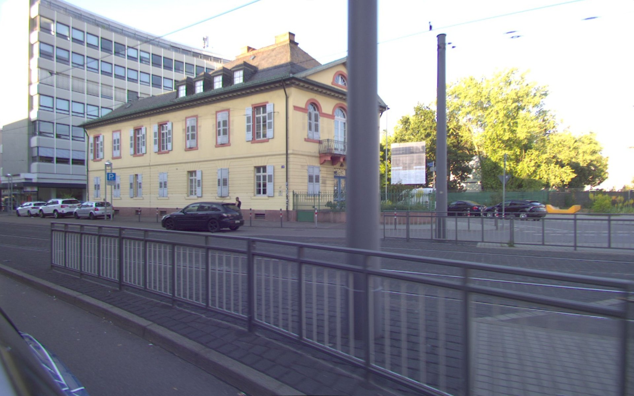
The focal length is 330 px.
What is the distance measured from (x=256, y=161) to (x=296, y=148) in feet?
10.3

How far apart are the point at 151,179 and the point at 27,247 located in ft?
63.3

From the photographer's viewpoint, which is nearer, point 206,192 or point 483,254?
point 483,254

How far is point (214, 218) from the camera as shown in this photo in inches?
592

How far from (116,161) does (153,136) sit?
6.14 metres

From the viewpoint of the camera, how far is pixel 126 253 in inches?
345

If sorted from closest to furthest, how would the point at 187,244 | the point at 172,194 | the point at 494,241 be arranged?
the point at 494,241
the point at 187,244
the point at 172,194

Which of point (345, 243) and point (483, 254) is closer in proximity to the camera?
point (483, 254)

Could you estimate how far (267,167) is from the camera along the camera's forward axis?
22.0 metres

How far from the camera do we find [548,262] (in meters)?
6.95

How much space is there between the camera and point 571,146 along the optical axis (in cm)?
4697

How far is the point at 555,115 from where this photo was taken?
5027cm

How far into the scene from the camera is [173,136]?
27.1 meters

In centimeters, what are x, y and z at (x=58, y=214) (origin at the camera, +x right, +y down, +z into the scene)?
(-2206, 146, 2867)

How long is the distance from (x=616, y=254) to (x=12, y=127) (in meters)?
60.3

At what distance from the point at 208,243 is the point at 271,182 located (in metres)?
11.4

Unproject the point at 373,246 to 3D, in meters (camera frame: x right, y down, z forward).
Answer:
(1.84, 1.44, 9.82)

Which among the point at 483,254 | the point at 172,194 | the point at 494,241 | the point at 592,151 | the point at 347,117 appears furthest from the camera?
the point at 592,151

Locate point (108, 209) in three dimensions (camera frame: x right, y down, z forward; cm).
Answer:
(-1671, 97, 2704)

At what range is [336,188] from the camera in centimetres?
2436

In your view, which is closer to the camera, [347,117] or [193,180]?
[347,117]

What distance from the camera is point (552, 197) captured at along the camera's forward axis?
39.1m

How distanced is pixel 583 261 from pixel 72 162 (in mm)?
53337
